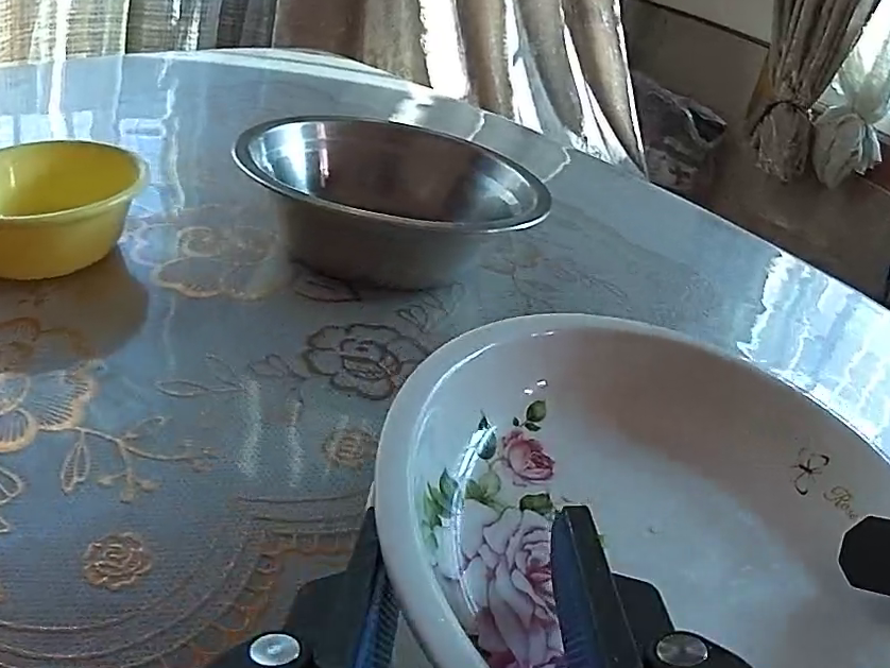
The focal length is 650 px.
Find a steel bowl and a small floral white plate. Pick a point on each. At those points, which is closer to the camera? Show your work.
Steel bowl: pixel (396, 221), depth ≈ 27.6 cm
Small floral white plate: pixel (721, 484), depth ≈ 16.8 cm
Compare the depths: 16.8 < 27.6
Answer: small floral white plate
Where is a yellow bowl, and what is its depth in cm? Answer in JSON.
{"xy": [60, 230], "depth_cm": 24.0}
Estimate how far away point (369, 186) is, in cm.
37.8
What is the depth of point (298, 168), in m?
0.351
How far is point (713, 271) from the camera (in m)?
0.483
